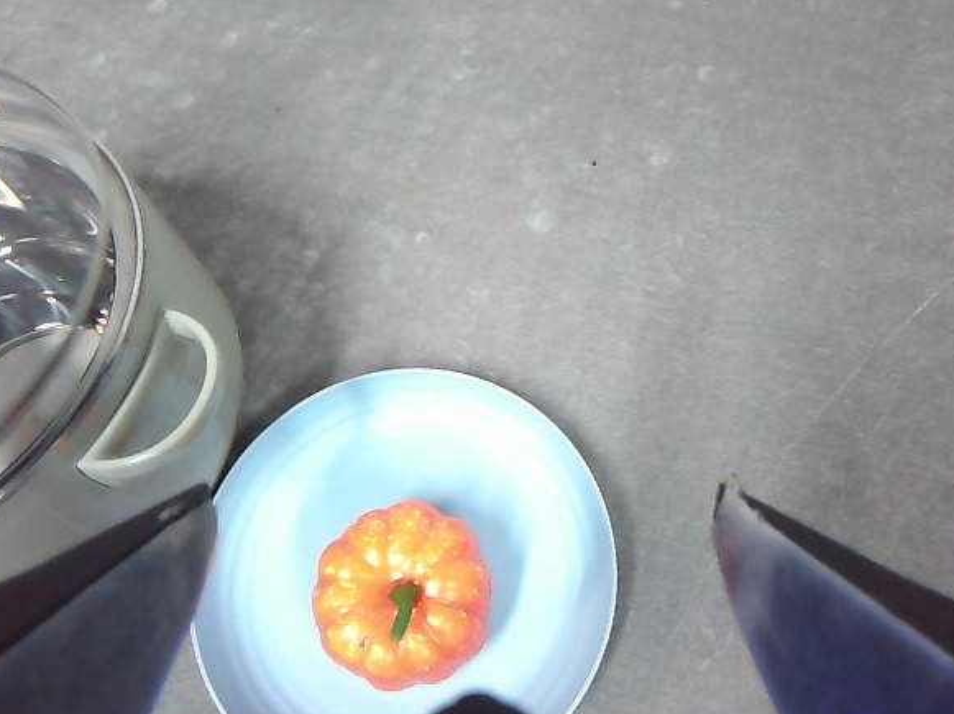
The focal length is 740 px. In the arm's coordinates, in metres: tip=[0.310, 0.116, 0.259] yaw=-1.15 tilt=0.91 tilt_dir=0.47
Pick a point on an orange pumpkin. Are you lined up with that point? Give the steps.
Orange pumpkin: pixel (404, 580)
Going straight down, the gripper lands at: (488, 687)
Gap right in the picture ≈ -0.034 m
Gap up in the picture ≈ 0.034 m
Picture right, in the arm's axes = (cos(yaw), sin(yaw)) = (cos(-1.15), sin(-1.15)) = (0.408, -0.913)
Picture up, in the arm's axes = (-sin(yaw), cos(yaw)) = (0.913, 0.408)
Move = gap right · picture right + gap up · picture up = -0.034 · (0.408, -0.913) + 0.034 · (0.913, 0.408) = (0.017, 0.045) m
Target = tip + move = (0.310, 0.116) + (0.017, 0.045) = (0.327, 0.161) m
Length of the move = √(0.017² + 0.045²) = 0.048 m
Lined up (within 0.02 m)? 0.048 ≥ 0.02, so no
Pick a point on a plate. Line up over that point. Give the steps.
Plate: pixel (385, 437)
Going straight down, the gripper lands at: (488, 687)
Gap right in the picture ≈ -0.055 m
Gap up in the picture ≈ 0.122 m
Picture right, in the arm's axes = (cos(yaw), sin(yaw)) = (cos(-1.15), sin(-1.15)) = (0.408, -0.913)
Picture up, in the arm's axes = (-sin(yaw), cos(yaw)) = (0.913, 0.408)
Move = gap right · picture right + gap up · picture up = -0.055 · (0.408, -0.913) + 0.122 · (0.913, 0.408) = (0.089, 0.100) m
Target = tip + move = (0.310, 0.116) + (0.089, 0.100) = (0.399, 0.216) m
Length of the move = √(0.089² + 0.100²) = 0.134 m
Already lined up (within 0.02 m)? 0.134 ≥ 0.02, so no
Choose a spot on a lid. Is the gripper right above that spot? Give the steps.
Lid: pixel (20, 240)
Going straight down, the gripper lands at: (488, 687)
Gap right in the picture ≈ -0.244 m
Gap up in the picture ≈ 0.207 m
Picture right, in the arm's axes = (cos(yaw), sin(yaw)) = (cos(-1.15), sin(-1.15)) = (0.408, -0.913)
Picture up, in the arm's axes = (-sin(yaw), cos(yaw)) = (0.913, 0.408)
Move = gap right · picture right + gap up · picture up = -0.244 · (0.408, -0.913) + 0.207 · (0.913, 0.408) = (0.089, 0.307) m
Target = tip + move = (0.310, 0.116) + (0.089, 0.307) = (0.399, 0.423) m
Length of the move = √(0.089² + 0.307²) = 0.320 m
Lined up (within 0.02 m)? 0.320 ≥ 0.02, so no
